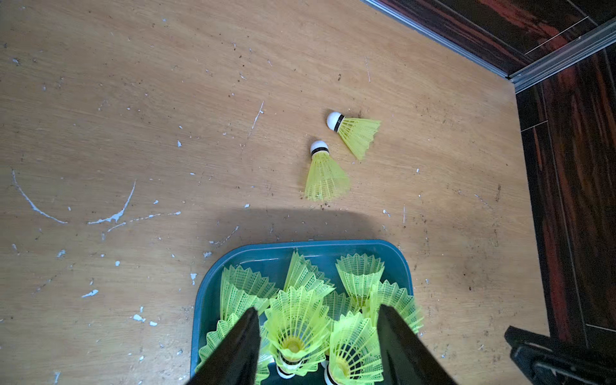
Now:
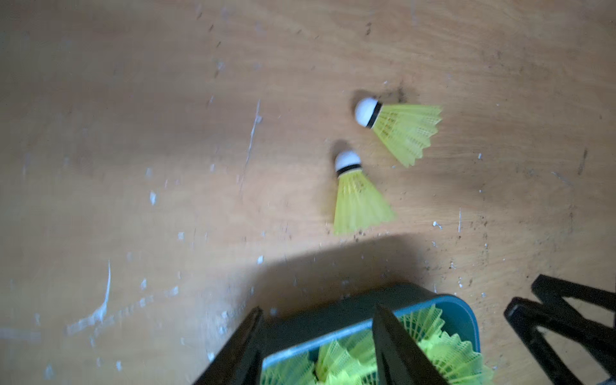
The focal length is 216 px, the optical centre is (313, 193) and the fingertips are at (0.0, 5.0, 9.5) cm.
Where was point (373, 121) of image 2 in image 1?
[338, 126]
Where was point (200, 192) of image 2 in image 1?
[213, 148]
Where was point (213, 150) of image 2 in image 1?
[227, 124]
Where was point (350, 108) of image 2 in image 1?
[324, 119]
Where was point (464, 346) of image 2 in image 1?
[402, 292]
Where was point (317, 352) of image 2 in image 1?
[286, 270]
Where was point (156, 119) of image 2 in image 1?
[193, 97]
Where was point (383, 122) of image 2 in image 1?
[345, 126]
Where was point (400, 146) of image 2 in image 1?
[355, 141]
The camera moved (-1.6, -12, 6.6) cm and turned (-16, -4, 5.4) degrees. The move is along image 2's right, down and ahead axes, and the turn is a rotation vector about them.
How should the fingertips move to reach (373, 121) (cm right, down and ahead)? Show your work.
Match in image 1: (338, 126)
Lens distortion: small
Without the rotation = (338, 126) rotated by (16, 4, -5.4) degrees = (348, 47)
Disparity in y = 47 − 121 = -74 px
Pixels from centre = 47 − 193 = -146 px
Depth = (focal length × move down − pixels from centre × move ahead) ÷ disparity = (216 × (-12) − (-146) × 6.6) ÷ (-74) = (-2592 − (-963.6)) ÷ (-74) = -1628.4 ÷ (-74) = 22.0 cm
Right of the camera ≈ 6.1 cm
Down from the camera ≈ -6.9 cm
Offset = (right, down, depth) − fingertips = (6.1, -6.9, 22.0) − (0.0, 5.0, 9.5) = (6.1, -11.9, 12.5) cm
Would closing now pinch that exact spot? no
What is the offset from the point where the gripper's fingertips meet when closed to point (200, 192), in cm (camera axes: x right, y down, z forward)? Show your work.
Match in image 1: (213, 148)
Lens distortion: small
Without the rotation = (213, 148) rotated by (16, 4, -5.4) degrees = (215, 92)
Disparity in y = 92 − 192 = -100 px
Pixels from centre = 92 − 193 = -101 px
Depth = (focal length × move down − pixels from centre × move ahead) ÷ disparity = (216 × (-12) − (-101) × 6.6) ÷ (-100) = (-2592 − (-666.6)) ÷ (-100) = -1925.4 ÷ (-100) = 19.3 cm
Right of the camera = (x − centre x) × depth ÷ focal length = (200 − 313) × 19.3 ÷ 216 = -10.1 cm
Down from the camera = (y − centre y) × depth ÷ focal length = (192 − 193) × 19.3 ÷ 216 = -0.1 cm
Offset = (right, down, depth) − fingertips = (-10.1, -0.1, 19.3) − (0.0, 5.0, 9.5) = (-10.1, -5.1, 9.8) cm
Would closing now pinch that exact spot? no
